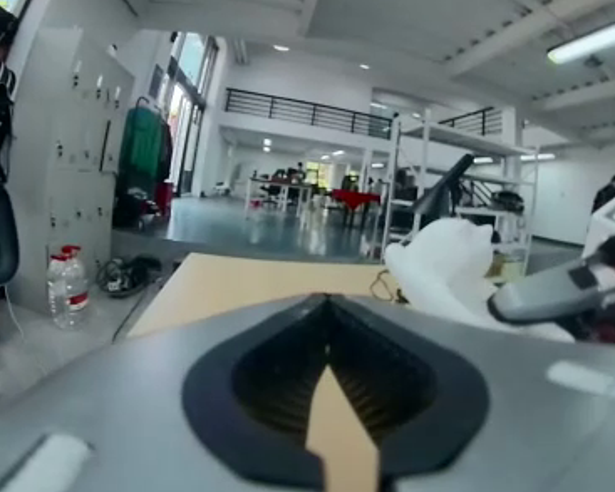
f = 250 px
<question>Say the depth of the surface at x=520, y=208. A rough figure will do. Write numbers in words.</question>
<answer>two hundred forty-eight centimetres</answer>
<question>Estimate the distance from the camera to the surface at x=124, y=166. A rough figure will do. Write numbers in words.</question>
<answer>two hundred thirty-two centimetres</answer>
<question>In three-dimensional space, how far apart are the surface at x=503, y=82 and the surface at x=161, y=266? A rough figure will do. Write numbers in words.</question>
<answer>four hundred seventy-five centimetres</answer>
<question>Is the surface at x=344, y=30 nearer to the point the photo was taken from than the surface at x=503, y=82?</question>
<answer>yes</answer>
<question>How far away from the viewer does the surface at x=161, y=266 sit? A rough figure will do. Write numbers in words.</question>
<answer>two hundred thirty-two centimetres</answer>
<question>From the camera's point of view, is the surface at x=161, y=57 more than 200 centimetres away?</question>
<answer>yes</answer>
